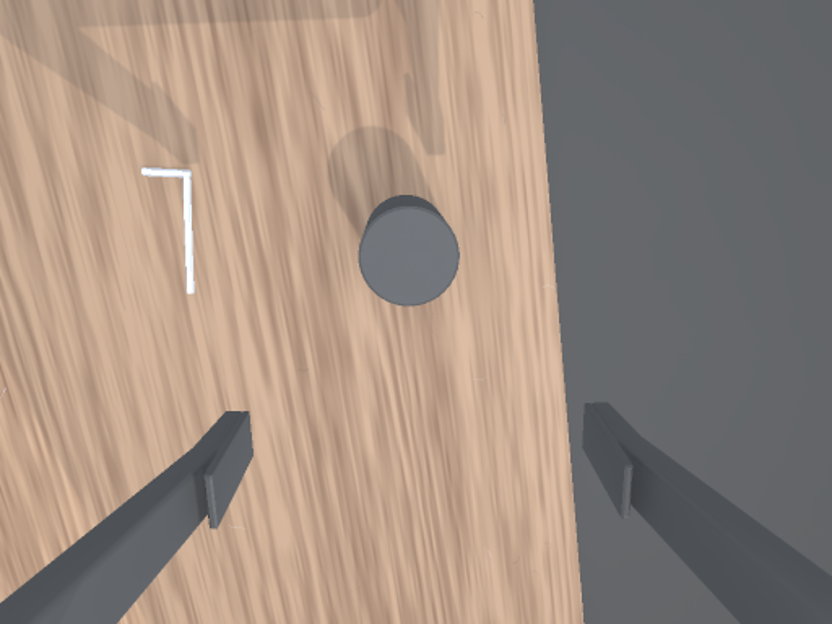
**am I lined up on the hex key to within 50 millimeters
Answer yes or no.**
No

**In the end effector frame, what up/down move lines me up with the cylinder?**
Up by 30 millimeters

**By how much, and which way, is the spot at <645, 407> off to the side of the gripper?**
Right by 117 millimeters

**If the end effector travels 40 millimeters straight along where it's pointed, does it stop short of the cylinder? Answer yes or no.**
Yes

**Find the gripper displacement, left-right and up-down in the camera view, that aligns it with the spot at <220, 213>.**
Left by 89 millimeters and up by 37 millimeters

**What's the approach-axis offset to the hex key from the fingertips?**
Around 143 millimeters

